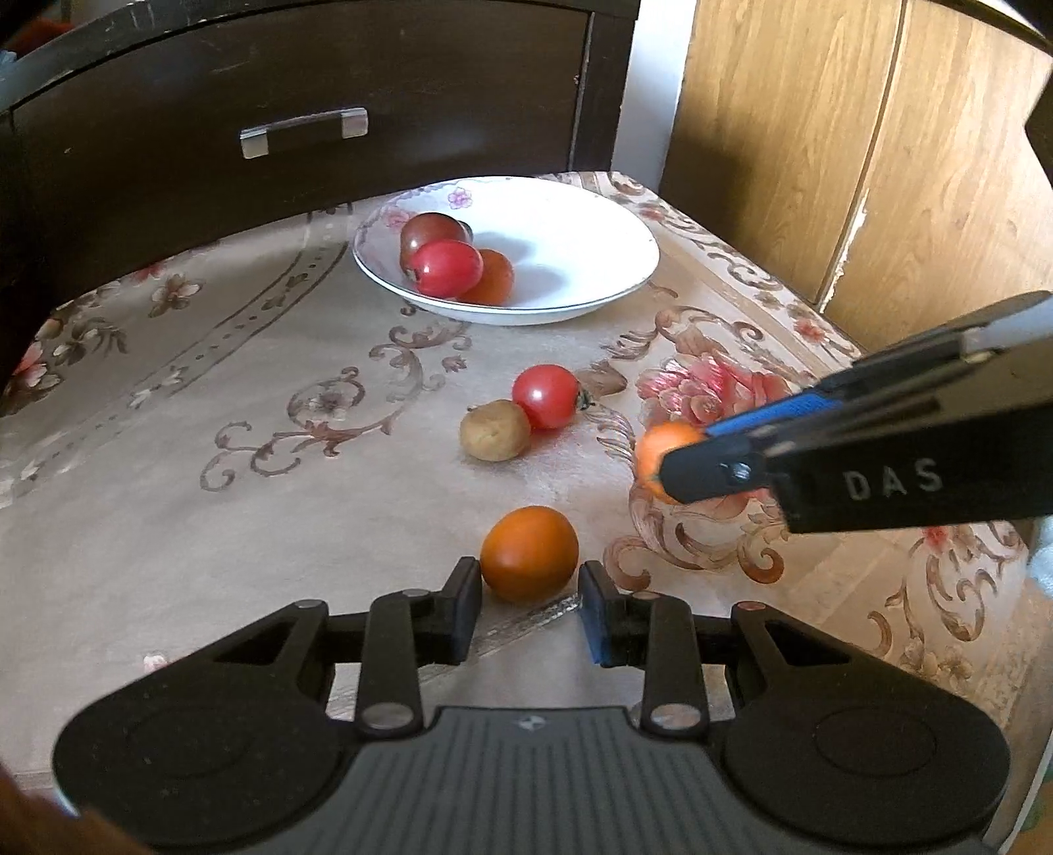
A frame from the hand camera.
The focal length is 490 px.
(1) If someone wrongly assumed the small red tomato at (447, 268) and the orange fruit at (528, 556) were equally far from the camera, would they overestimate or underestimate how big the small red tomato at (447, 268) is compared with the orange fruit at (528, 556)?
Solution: underestimate
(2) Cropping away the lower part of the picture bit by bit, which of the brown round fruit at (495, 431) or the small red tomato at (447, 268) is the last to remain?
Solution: the small red tomato
